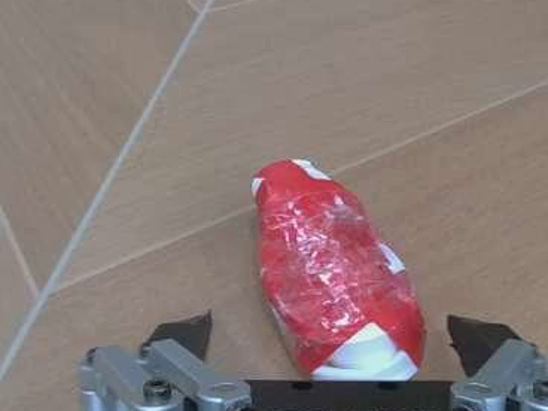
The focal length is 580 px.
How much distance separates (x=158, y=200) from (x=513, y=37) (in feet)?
0.799

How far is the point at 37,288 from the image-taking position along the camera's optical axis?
0.227 meters

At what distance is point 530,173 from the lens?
28.7 cm

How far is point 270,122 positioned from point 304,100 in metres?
0.025

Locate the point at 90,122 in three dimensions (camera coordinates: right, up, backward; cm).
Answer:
(-8.6, 3.9, -27.7)

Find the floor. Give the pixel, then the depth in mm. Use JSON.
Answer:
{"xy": [12, 58], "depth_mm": 297}

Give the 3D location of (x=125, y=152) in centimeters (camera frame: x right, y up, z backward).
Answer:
(-6.7, 2.4, -26.9)

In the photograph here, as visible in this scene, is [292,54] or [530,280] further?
[292,54]

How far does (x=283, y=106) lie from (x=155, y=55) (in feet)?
0.243

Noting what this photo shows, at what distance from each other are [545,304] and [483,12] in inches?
8.17

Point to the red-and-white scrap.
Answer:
(332,273)

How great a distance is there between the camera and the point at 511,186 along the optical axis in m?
0.280

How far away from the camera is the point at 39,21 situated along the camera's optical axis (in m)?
0.315

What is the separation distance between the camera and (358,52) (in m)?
0.328

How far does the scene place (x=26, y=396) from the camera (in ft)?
0.668

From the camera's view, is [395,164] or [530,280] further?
[395,164]

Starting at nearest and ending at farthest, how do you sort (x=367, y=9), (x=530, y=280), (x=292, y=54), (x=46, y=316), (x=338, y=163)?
(x=46, y=316)
(x=530, y=280)
(x=338, y=163)
(x=292, y=54)
(x=367, y=9)

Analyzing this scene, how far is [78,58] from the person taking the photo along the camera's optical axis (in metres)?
0.302

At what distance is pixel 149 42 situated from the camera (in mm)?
315
